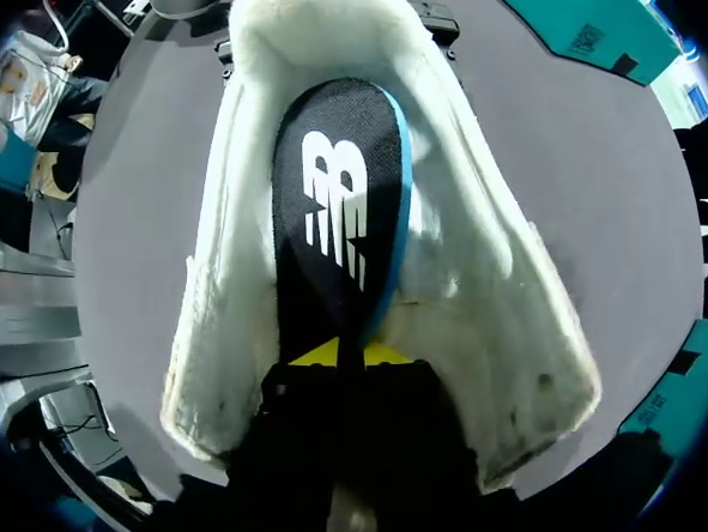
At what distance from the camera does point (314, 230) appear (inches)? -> 4.2 inches.
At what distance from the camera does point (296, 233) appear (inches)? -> 4.2 inches.
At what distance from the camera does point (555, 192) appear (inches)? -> 5.1 inches.
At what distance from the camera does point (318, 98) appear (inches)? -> 3.8 inches.
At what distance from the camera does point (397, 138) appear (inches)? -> 3.6 inches.
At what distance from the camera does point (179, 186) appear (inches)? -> 6.3 inches.
